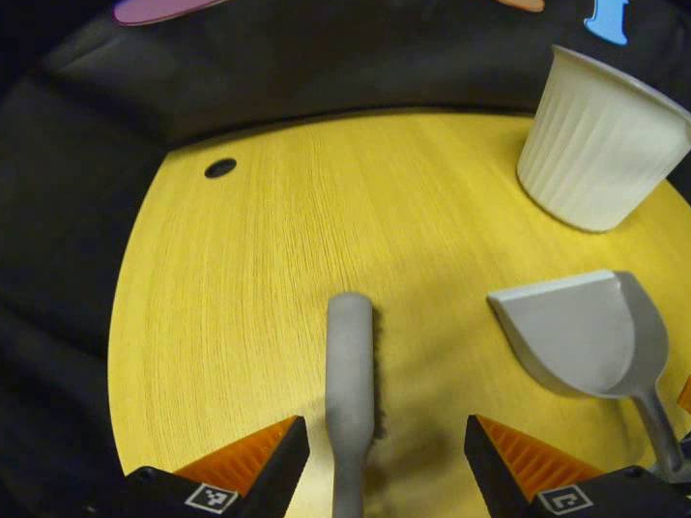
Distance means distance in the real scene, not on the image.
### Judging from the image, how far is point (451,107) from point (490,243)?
distance from point (451,107) to point (490,243) is roughly 33.6 cm

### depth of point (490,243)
Point (490,243) sits 29.4 cm from the camera.

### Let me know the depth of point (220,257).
In camera coordinates, point (220,257) has a depth of 31.4 cm.

